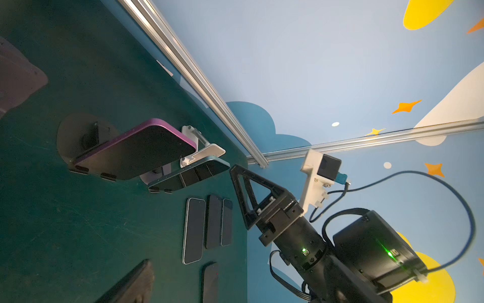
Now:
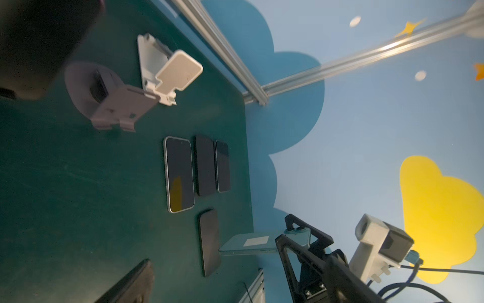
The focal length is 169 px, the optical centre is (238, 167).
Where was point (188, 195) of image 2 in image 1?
[198, 248]
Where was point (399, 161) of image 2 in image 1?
hidden
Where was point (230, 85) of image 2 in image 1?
[238, 151]
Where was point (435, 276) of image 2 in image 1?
out of view
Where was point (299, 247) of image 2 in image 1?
moved
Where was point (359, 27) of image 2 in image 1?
[338, 127]
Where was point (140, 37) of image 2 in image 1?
[184, 127]
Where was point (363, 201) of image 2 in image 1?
hidden
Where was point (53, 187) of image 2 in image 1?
[115, 239]
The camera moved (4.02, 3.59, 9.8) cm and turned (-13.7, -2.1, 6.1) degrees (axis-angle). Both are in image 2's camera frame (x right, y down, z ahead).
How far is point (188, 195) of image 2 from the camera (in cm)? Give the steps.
Same point in image 1: (198, 248)
Lens distortion: small, but non-square pixels can throw off triangulation
Depth by eye ≈ 38.6 cm
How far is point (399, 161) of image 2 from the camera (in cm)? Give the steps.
Same point in image 1: hidden, so can't triangulate
Depth by eye ≈ 53.5 cm
